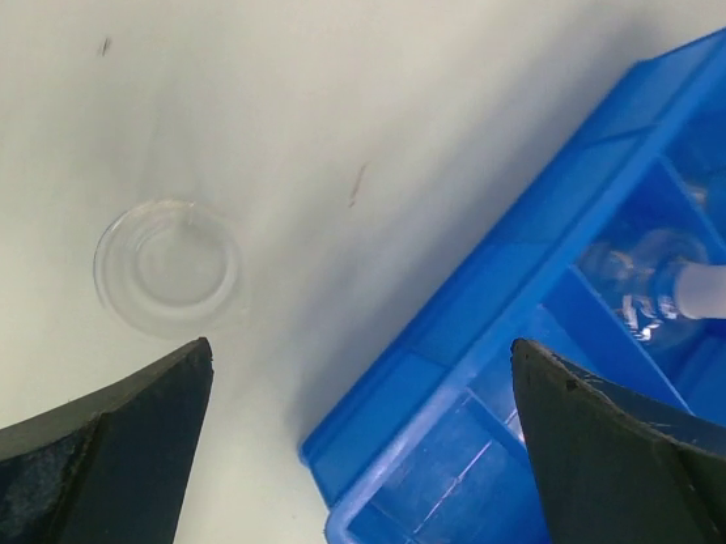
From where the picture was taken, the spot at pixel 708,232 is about 29 cm away.
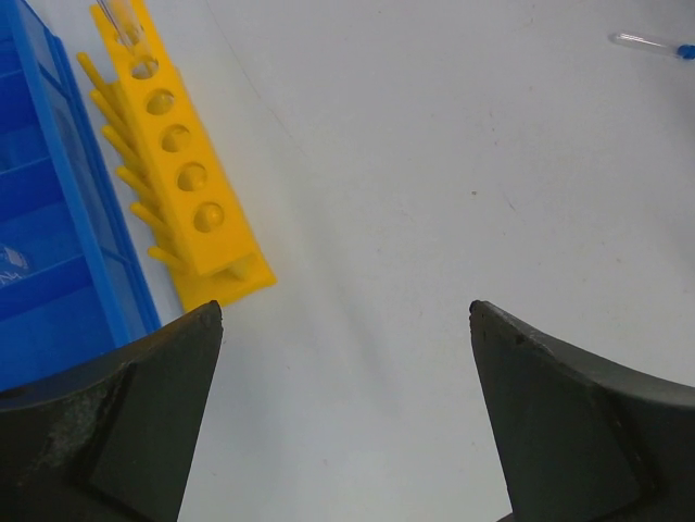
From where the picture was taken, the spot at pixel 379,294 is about 36 cm away.
